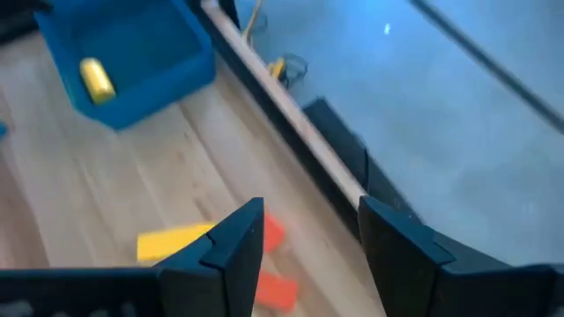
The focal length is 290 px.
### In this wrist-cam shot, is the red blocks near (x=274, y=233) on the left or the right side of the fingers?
left

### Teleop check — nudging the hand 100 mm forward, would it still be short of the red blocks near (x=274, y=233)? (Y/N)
Y

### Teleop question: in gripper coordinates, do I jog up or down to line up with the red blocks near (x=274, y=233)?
down

